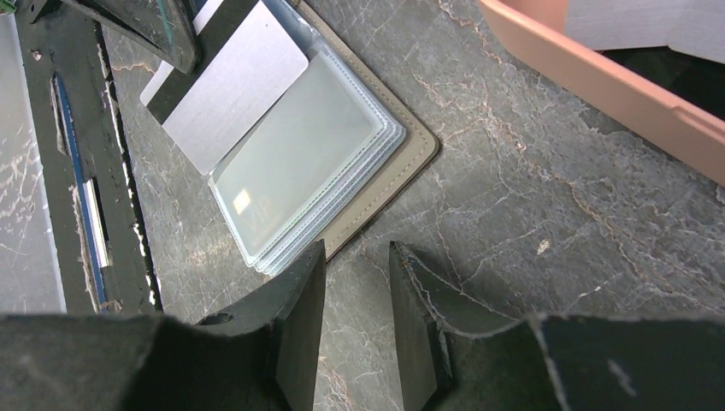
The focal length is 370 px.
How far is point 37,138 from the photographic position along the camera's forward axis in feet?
1.059

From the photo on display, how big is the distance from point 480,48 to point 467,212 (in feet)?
0.202

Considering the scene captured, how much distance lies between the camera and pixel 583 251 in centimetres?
12.1

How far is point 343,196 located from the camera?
0.152 m

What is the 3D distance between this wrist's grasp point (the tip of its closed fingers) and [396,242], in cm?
1.8

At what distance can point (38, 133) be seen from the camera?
32.1 cm

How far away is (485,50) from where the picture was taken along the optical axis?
0.137 m

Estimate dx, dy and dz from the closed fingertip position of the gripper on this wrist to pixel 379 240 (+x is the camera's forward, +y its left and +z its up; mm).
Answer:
(9, -9, 3)

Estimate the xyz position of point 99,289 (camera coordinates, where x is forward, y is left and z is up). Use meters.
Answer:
(0.272, 0.194, -0.062)

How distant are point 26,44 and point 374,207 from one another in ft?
1.270

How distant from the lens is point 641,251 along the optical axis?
11.3cm

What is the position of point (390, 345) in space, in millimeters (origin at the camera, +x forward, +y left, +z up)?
(156, -13, -59)

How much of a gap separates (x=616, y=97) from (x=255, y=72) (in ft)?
0.462

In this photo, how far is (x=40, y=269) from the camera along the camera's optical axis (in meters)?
0.319

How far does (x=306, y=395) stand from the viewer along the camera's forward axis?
99 mm

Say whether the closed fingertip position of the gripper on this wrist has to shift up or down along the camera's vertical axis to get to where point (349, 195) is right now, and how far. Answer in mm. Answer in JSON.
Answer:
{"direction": "up", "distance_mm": 21}

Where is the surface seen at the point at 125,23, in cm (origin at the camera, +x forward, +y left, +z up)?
(17.1, 11.0, 8.5)

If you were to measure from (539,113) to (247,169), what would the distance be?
0.128 m

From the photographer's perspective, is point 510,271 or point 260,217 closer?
point 510,271

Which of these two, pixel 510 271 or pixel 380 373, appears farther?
pixel 380 373

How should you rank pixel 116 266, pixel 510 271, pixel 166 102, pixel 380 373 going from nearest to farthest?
pixel 510 271 → pixel 380 373 → pixel 166 102 → pixel 116 266

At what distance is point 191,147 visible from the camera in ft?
0.631

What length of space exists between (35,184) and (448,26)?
1.225 ft

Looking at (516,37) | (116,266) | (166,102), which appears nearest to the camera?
(516,37)

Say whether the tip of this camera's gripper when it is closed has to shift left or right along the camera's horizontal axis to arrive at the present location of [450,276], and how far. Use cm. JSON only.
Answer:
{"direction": "right", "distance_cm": 3.6}

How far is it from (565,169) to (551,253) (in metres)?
0.029

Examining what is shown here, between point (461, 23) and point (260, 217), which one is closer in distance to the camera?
point (461, 23)
